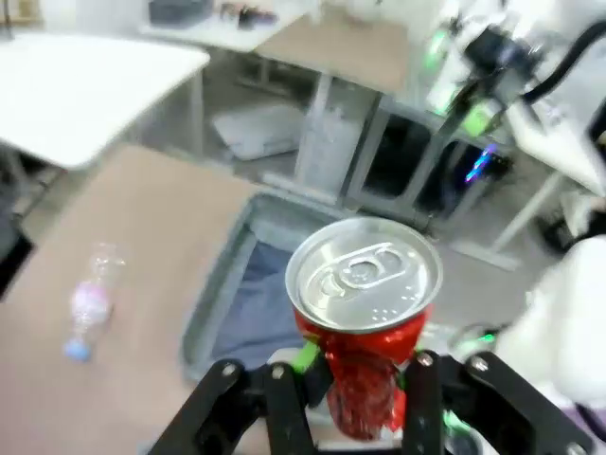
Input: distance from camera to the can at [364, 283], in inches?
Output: 4.4 inches
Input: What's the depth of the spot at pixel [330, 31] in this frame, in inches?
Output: 60.0 inches
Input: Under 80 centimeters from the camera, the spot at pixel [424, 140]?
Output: no
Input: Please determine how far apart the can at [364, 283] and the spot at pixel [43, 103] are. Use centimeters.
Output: 100.2 centimeters
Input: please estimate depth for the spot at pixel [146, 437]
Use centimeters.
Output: 34.2 centimeters
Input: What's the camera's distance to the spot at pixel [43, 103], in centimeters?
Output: 69.5 centimeters
